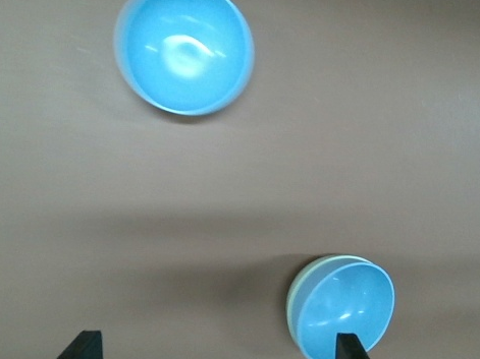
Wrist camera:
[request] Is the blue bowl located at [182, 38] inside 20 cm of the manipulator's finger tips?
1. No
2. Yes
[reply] 1. No
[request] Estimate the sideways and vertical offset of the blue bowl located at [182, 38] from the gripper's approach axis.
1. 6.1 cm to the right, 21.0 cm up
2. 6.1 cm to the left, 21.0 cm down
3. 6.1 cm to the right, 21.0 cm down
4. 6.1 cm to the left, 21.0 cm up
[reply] 4. 6.1 cm to the left, 21.0 cm up
